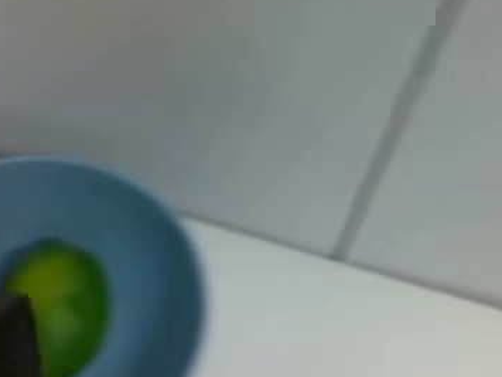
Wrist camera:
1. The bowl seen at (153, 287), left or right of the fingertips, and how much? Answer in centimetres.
11.6 centimetres to the left
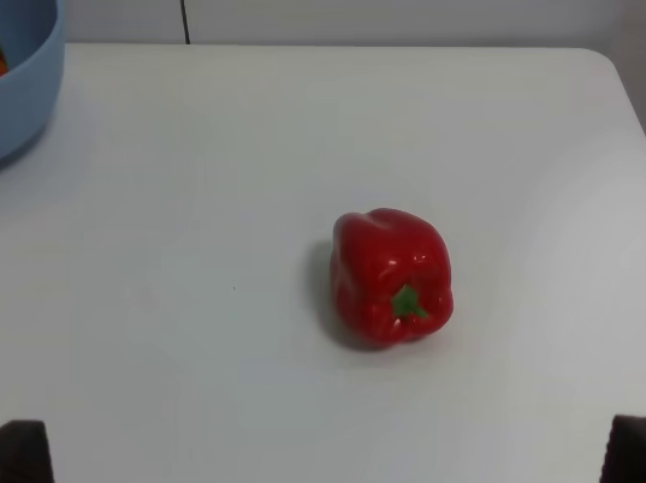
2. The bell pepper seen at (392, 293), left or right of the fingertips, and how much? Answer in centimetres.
4.4 centimetres to the right
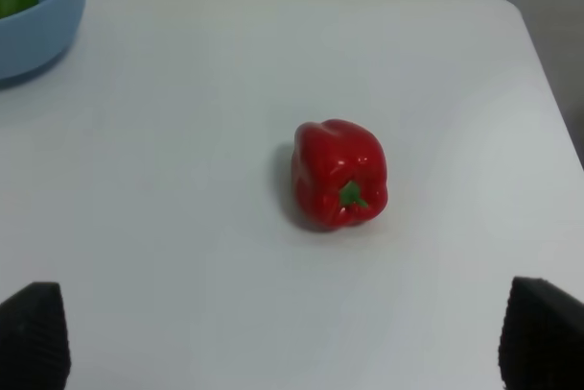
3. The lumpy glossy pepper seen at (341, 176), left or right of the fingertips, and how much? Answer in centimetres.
4.6 centimetres to the right
